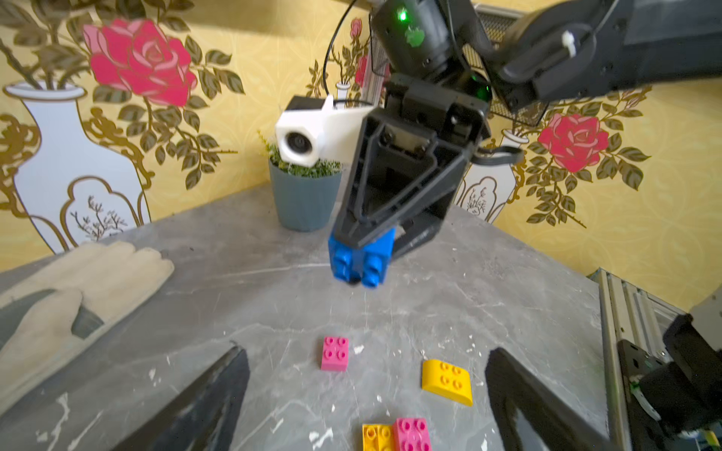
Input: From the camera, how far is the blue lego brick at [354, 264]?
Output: 151 mm
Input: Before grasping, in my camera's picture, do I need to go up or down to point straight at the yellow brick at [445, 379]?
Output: down
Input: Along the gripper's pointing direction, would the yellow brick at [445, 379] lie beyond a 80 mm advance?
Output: yes
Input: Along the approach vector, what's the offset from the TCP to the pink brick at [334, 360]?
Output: 136 mm
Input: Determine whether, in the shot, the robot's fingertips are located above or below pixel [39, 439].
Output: above
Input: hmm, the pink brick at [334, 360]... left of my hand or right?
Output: left
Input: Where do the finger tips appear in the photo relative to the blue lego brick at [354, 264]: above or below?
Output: below
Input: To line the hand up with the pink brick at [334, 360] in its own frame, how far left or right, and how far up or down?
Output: 34 mm to the left / 193 mm down
